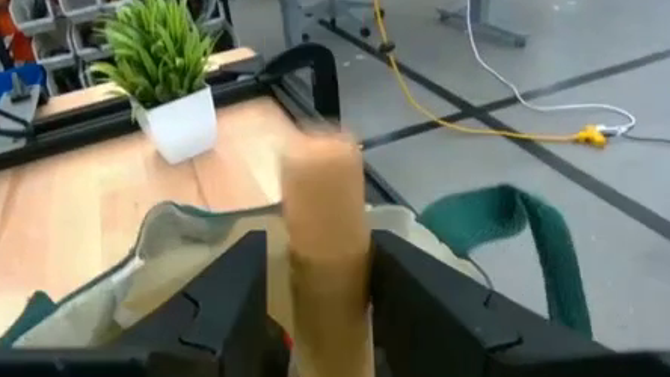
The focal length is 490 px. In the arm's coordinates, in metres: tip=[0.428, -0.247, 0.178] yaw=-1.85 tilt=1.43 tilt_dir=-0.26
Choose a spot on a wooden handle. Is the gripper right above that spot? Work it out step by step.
Wooden handle: pixel (323, 254)
Spot straight below the gripper: (315, 247)
Offset right in the image ≈ 0.001 m
Offset up in the image ≈ -0.012 m
Image right, in the arm's axes = (cos(yaw), sin(yaw)) = (cos(-1.85), sin(-1.85)) = (-0.276, -0.961)
Image up, in the arm's axes = (-sin(yaw), cos(yaw)) = (0.961, -0.276)
Move = offset right * image right + offset up * image up = 0.001 * (-0.276, -0.961) + (-0.012) * (0.961, -0.276) = (-0.012, 0.002) m
Goal = tip + move = (0.428, -0.247) + (-0.012, 0.002) = (0.416, -0.245) m
Length of the move = sqrt((-0.012)^2 + 0.002^2) = 0.012 m
Lined up (within 0.02 m)? 0.012 < 0.02, so yes
